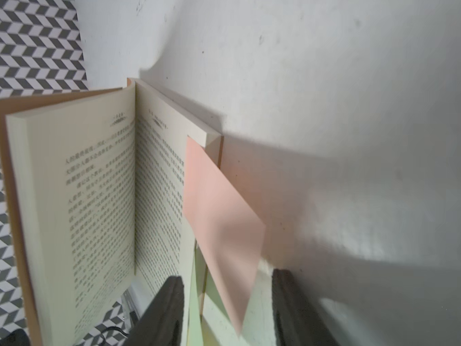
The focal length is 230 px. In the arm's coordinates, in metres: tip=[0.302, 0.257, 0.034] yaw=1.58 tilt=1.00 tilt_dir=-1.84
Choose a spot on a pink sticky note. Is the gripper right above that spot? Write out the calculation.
Pink sticky note: at (219, 218)
Spot straight below the gripper: (205, 278)
Offset right in the picture: about -0.011 m (as if seen from straight overhead; perspective puts the point's pixel right of the landing spot)
Offset up in the picture: about 0.016 m
Picture right, in the arm's axes = (cos(yaw), sin(yaw)) = (cos(1.58), sin(1.58)) = (-0.009, 1.000)
Picture up, in the arm's axes = (-sin(yaw), cos(yaw)) = (-1.000, -0.009)
Move = offset right * picture right + offset up * picture up = -0.011 * (-0.009, 1.000) + 0.016 * (-1.000, -0.009) = (-0.016, -0.011) m
New position = tip + move = (0.302, 0.257) + (-0.016, -0.011) = (0.286, 0.246) m
Distance to move = sqrt((-0.016)^2 + (-0.011)^2) = 0.019 m
Lined up (within 0.02 m)? 0.019 < 0.02, so yes
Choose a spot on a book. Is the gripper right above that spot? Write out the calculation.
Book: at (96, 186)
Spot straight below the gripper: (205, 278)
Offset right in the picture: about -0.097 m
Offset up in the picture: about 0.010 m
Picture right, in the arm's axes = (cos(yaw), sin(yaw)) = (cos(1.58), sin(1.58)) = (-0.009, 1.000)
Picture up, in the arm's axes = (-sin(yaw), cos(yaw)) = (-1.000, -0.009)
Move = offset right * picture right + offset up * picture up = -0.097 * (-0.009, 1.000) + 0.010 * (-1.000, -0.009) = (-0.009, -0.097) m
New position = tip + move = (0.302, 0.257) + (-0.009, -0.097) = (0.293, 0.160) m
Distance to move = sqrt((-0.009)^2 + (-0.097)^2) = 0.097 m
Lined up (within 0.02 m)? 0.097 >= 0.02, so no
